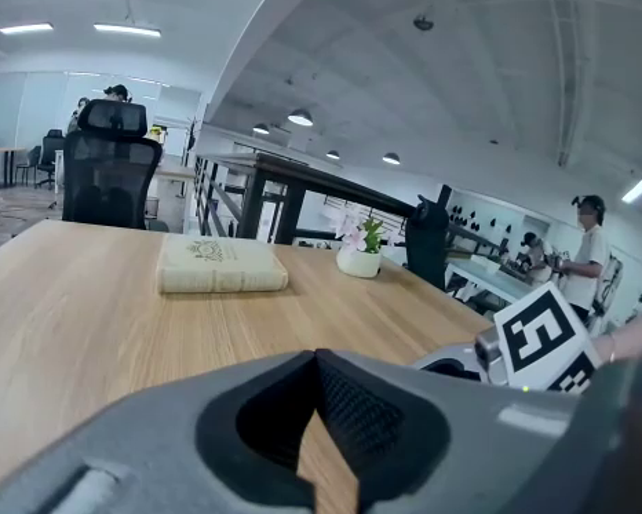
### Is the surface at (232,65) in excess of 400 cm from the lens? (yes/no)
no

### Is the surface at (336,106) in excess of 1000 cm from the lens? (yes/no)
no

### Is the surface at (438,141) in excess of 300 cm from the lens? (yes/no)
yes

